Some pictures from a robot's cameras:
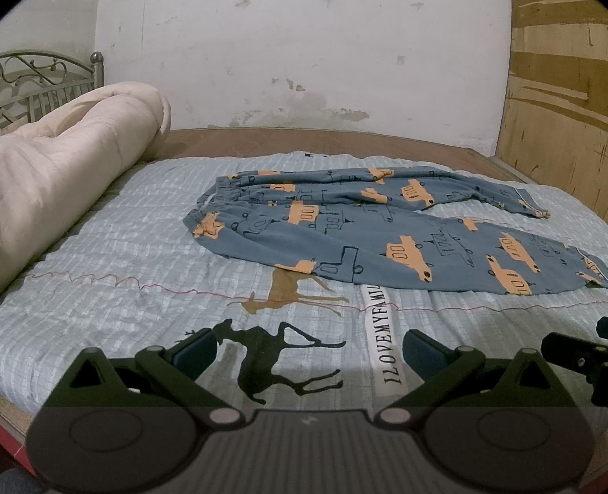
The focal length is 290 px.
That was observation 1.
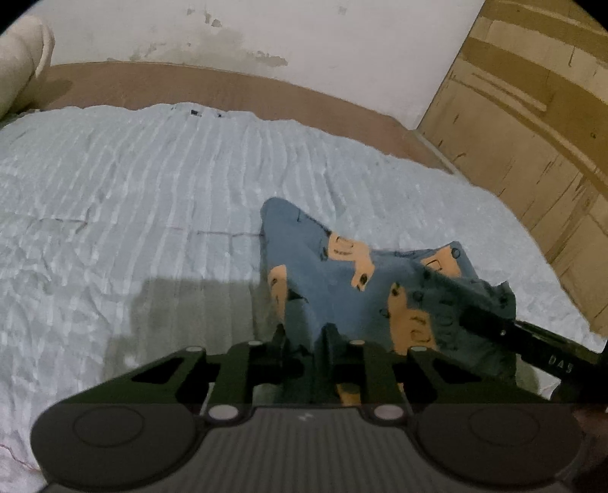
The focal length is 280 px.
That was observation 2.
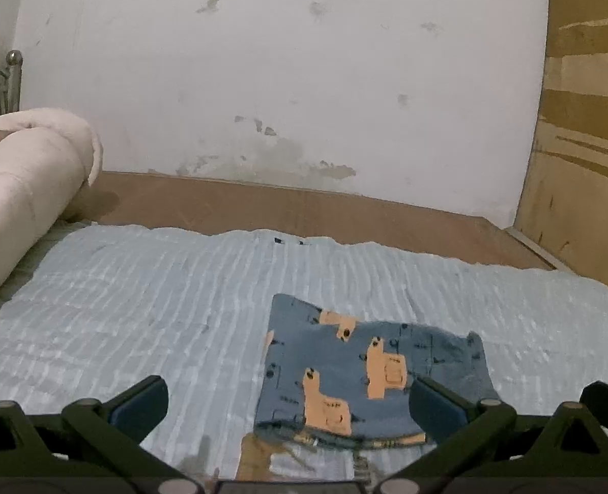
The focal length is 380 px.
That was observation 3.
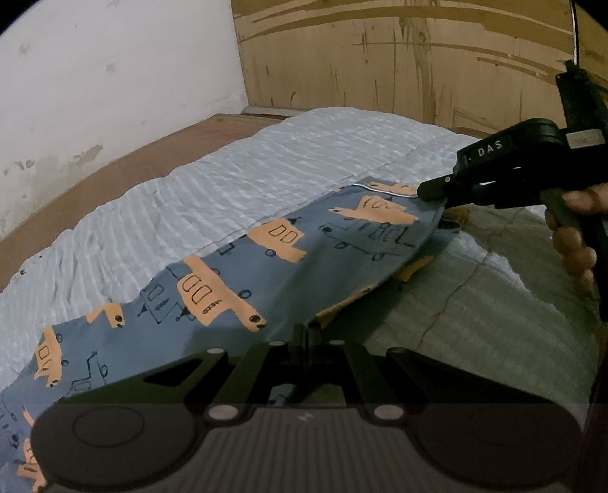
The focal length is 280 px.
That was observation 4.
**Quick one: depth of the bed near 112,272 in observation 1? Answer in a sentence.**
That's 266 mm.

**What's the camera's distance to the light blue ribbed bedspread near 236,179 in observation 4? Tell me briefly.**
About 379 mm from the camera.

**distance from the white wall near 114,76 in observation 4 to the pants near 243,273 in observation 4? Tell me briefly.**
roughly 1192 mm

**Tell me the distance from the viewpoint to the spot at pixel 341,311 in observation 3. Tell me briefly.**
Somewhere near 472 mm.

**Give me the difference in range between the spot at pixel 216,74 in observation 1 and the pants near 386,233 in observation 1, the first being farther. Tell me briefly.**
Around 888 mm deeper.

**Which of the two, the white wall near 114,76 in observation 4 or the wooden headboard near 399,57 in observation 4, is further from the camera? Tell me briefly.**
The white wall, by depth.

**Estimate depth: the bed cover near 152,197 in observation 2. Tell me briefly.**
Depth: 239 mm.

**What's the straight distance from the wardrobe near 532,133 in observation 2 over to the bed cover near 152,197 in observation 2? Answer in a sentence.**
They're about 1095 mm apart.

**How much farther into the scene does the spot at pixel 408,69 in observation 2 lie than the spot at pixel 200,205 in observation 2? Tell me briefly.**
by 777 mm

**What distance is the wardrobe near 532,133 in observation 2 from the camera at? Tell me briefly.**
About 665 mm.

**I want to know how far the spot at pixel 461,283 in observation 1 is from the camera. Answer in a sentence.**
It's 252 mm away.

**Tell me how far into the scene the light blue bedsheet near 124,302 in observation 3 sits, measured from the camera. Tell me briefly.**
Looks like 421 mm.

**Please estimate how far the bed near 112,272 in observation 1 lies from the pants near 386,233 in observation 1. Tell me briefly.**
About 320 mm, straight-line.

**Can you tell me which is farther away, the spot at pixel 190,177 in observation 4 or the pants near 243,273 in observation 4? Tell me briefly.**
The spot at pixel 190,177 in observation 4, by depth.

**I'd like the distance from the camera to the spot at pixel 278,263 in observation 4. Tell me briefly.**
About 224 mm from the camera.

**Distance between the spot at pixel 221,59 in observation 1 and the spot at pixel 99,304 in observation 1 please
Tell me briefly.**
Around 1395 mm, point to point.

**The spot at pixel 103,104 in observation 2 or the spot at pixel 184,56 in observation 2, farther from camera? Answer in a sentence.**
That's the spot at pixel 184,56 in observation 2.

